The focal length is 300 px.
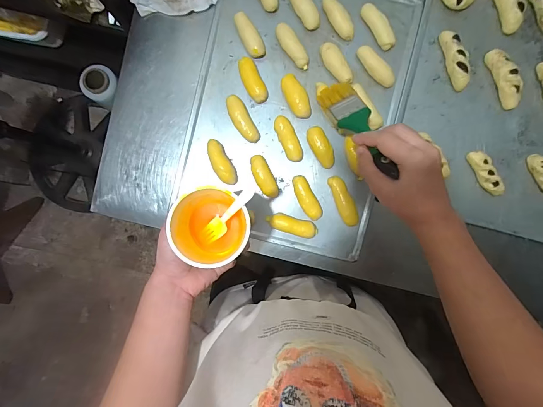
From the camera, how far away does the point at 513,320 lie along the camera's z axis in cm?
29.0

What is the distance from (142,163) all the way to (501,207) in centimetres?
62.0

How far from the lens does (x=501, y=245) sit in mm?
520

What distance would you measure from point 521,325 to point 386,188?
0.182 m

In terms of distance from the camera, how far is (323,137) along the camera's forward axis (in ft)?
1.567

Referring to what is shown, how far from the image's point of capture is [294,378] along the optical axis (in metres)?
0.247

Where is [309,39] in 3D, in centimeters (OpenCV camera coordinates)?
(6.3, -27.2, 49.7)

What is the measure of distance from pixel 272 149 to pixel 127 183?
25.4 centimetres

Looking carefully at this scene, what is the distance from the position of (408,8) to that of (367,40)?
8.5 cm

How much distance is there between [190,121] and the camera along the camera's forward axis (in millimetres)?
500

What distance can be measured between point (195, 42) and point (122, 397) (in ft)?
1.645

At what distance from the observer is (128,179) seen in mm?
511

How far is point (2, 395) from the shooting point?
4.145ft

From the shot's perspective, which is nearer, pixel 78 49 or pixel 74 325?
pixel 78 49

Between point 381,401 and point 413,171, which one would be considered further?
point 413,171

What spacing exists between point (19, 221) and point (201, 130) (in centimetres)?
128.8

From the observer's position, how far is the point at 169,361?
0.342 m

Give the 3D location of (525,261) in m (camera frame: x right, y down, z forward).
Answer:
(0.442, 0.101, 0.522)

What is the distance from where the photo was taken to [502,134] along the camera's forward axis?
1.657ft

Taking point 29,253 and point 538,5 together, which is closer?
point 538,5

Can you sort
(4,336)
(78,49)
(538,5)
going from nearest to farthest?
1. (538,5)
2. (78,49)
3. (4,336)

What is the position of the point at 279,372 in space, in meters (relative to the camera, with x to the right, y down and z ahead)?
(0.007, 0.146, 0.259)

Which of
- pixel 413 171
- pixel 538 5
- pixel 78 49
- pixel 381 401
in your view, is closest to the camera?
pixel 381 401
